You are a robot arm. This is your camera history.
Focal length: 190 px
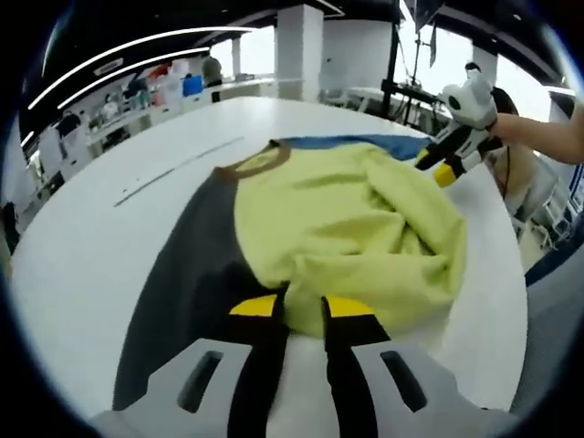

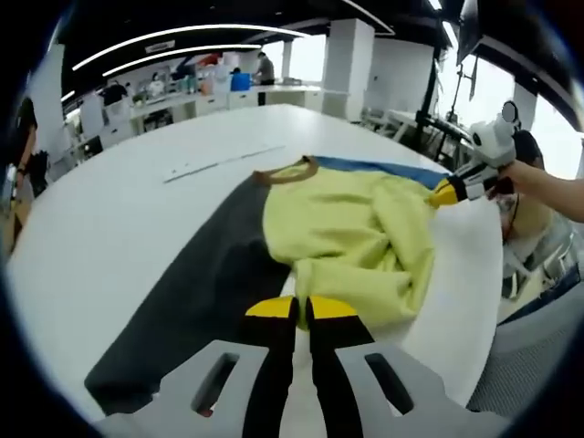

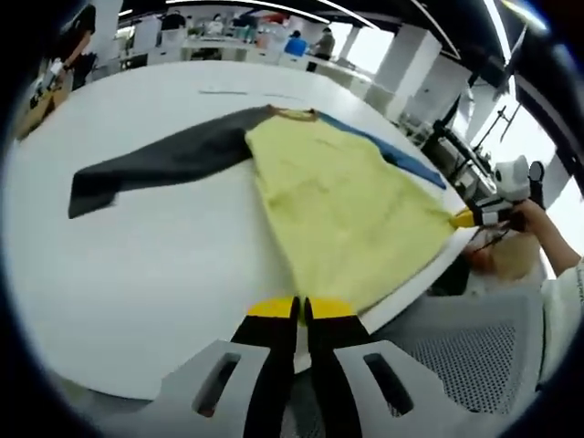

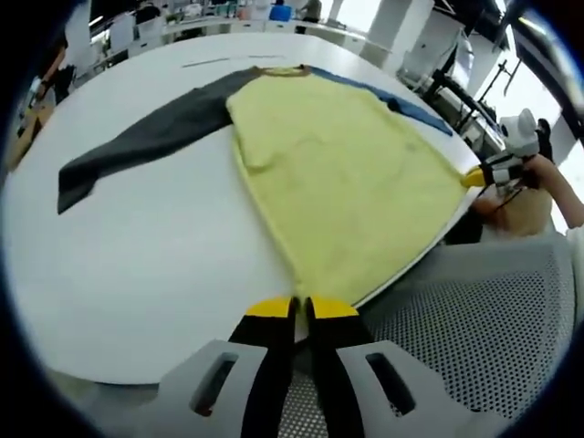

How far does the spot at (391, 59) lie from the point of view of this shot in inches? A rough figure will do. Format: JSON {"value_in": 99}
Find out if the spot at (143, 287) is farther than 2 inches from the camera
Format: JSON {"value": true}
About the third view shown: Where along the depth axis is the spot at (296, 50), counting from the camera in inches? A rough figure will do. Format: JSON {"value_in": 72}
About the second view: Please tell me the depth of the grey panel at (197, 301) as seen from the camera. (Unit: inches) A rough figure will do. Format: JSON {"value_in": 6}
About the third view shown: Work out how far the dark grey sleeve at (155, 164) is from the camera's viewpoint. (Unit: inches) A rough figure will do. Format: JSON {"value_in": 8}
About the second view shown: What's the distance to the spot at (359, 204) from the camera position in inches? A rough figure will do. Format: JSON {"value_in": 11}
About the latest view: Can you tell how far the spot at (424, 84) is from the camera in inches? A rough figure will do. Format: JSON {"value_in": 61}
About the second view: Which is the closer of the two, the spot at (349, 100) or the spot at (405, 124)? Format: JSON {"value": "spot at (405, 124)"}
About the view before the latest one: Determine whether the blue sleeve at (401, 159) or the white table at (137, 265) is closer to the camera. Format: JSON {"value": "white table"}
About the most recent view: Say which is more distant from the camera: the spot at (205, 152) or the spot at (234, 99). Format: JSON {"value": "spot at (234, 99)"}
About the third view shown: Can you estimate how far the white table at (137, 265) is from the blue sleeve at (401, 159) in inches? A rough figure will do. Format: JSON {"value_in": 22}
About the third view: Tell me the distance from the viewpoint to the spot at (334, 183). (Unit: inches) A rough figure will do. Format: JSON {"value_in": 10}
